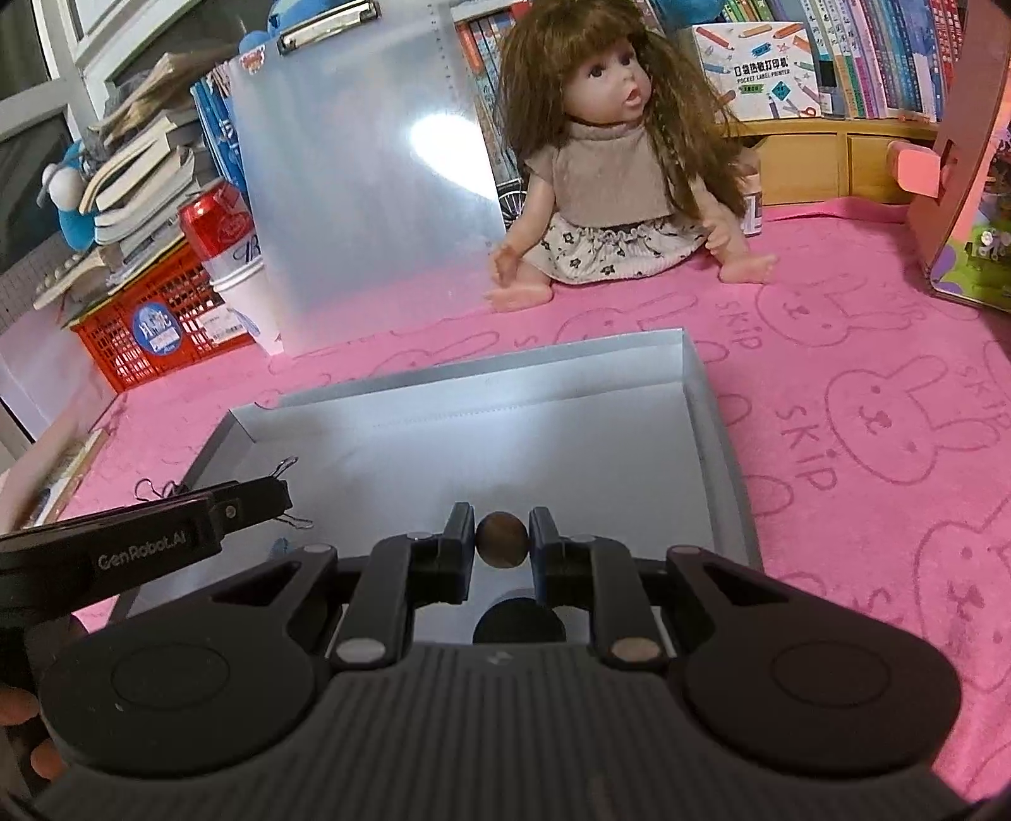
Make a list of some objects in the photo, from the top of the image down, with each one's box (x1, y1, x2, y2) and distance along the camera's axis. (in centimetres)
1. doll: [487, 0, 775, 311]; 28.9 cm
2. white label printer box: [692, 22, 821, 121]; 29.5 cm
3. book: [95, 122, 202, 212]; 34.0 cm
4. red soda can: [179, 179, 260, 282]; 34.7 cm
5. red plastic basket: [73, 244, 253, 392]; 50.8 cm
6. white paper cup: [211, 256, 284, 356]; 39.3 cm
7. black round object: [473, 597, 566, 644]; 16.0 cm

